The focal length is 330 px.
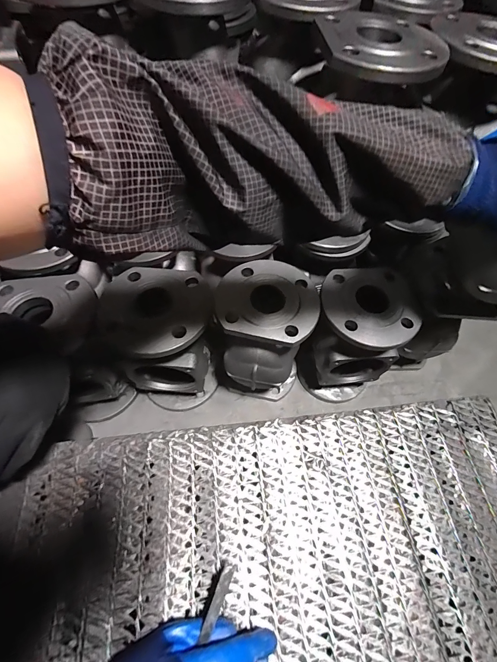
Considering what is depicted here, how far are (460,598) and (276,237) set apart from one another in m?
0.475

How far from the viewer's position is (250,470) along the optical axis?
1.502 feet

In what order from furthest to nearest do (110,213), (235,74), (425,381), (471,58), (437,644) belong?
(425,381), (437,644), (471,58), (235,74), (110,213)

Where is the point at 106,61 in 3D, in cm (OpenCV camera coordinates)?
(-5.7, -11.0, 12.8)

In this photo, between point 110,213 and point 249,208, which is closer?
point 110,213

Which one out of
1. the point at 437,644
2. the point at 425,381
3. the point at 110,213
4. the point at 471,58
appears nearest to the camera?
the point at 110,213

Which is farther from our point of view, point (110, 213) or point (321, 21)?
point (321, 21)

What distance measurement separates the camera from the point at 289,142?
0.184m

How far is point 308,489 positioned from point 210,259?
421 mm

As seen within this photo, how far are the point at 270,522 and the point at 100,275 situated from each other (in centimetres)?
48.9

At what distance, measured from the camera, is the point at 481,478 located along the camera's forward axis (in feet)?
1.472

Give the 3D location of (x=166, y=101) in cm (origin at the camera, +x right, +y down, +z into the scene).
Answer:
(-3.8, -10.7, 14.5)

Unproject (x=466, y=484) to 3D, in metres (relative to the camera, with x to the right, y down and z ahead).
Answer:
(0.303, 0.208, 0.446)

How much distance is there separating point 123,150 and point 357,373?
1.924 feet

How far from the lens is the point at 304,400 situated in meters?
0.703

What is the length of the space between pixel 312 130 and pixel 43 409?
333 mm

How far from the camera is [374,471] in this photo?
45.7 cm

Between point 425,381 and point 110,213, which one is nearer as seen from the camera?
point 110,213

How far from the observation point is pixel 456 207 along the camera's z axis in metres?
0.214

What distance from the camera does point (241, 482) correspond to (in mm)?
452

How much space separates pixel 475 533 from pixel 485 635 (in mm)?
97

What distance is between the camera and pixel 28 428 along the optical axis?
1.096ft

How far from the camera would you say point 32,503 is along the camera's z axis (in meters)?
0.434
